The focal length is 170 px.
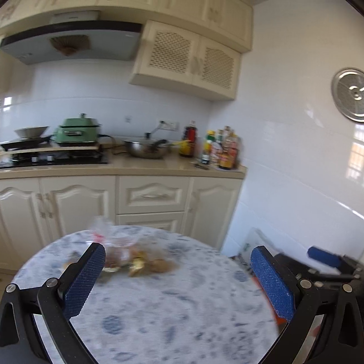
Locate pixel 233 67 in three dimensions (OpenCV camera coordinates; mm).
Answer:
(418, -925, 1141)

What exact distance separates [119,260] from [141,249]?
6.3cm

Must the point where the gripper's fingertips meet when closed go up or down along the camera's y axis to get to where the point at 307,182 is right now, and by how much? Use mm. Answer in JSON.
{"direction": "up", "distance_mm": 55}

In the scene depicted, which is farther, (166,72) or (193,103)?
(193,103)

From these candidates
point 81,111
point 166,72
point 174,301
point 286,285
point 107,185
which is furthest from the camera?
point 81,111

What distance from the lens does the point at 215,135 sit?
4.003 feet

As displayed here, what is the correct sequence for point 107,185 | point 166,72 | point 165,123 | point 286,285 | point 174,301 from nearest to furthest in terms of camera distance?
point 286,285, point 174,301, point 107,185, point 166,72, point 165,123

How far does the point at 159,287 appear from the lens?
304 millimetres

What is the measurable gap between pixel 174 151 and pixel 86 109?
79.0 cm

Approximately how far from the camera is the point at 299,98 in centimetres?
75.0

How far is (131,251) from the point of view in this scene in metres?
0.356

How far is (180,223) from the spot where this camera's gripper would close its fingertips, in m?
0.980

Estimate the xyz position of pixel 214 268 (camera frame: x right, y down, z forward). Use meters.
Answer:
(0.079, 0.207, 0.381)

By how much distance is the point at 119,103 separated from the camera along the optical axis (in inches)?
46.65

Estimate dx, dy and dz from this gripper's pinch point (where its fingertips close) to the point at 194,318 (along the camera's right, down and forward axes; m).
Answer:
(0.029, 0.199, 0.115)

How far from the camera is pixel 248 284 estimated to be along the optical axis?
0.333 metres

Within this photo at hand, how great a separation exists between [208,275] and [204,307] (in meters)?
0.093

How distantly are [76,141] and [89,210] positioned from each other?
0.367 m

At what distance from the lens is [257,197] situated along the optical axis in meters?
1.059

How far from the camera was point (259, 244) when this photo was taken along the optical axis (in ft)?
2.930

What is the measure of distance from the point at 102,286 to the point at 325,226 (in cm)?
94.5

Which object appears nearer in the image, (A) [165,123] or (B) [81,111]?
(B) [81,111]

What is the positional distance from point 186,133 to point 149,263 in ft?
3.647

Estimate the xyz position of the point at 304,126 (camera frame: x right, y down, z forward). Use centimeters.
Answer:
(66.6, -31.5, 74.3)

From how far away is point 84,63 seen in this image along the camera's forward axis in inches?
37.06

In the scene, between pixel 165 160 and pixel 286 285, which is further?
pixel 165 160

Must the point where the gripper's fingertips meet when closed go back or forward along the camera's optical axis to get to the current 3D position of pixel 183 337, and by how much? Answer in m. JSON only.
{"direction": "forward", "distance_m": 0.073}
